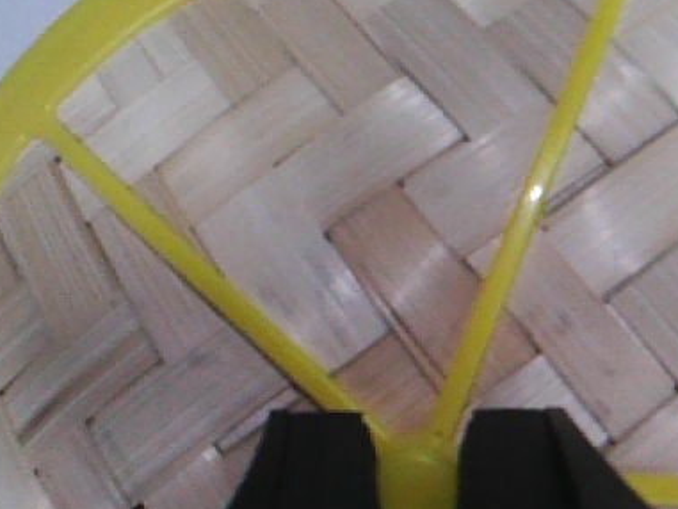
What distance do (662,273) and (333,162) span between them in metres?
0.064

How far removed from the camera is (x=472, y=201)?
0.161 meters

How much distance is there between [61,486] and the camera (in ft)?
0.511

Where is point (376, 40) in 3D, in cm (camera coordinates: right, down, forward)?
(0.7, -4.3, 17.4)

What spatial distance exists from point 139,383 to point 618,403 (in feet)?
0.273

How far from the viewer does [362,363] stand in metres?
0.153

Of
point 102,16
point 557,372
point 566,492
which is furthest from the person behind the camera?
point 102,16

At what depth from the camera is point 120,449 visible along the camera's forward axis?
15.5cm

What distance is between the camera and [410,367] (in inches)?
5.98

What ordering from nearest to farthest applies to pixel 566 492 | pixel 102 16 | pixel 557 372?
pixel 566 492, pixel 557 372, pixel 102 16

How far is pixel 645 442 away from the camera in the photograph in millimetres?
146

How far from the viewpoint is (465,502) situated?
9.8cm

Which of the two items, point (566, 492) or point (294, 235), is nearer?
point (566, 492)

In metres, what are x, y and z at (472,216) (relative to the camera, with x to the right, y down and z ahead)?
(0.025, -0.007, 0.160)

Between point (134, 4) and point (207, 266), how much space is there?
55 mm

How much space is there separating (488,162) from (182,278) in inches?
2.37

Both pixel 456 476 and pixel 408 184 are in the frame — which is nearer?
pixel 456 476

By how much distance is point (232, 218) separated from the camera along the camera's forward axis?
0.165m

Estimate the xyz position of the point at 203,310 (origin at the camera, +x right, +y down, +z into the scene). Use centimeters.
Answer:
(-2.4, 1.0, 16.0)

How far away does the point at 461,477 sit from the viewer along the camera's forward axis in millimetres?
102

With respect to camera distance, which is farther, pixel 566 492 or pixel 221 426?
pixel 221 426
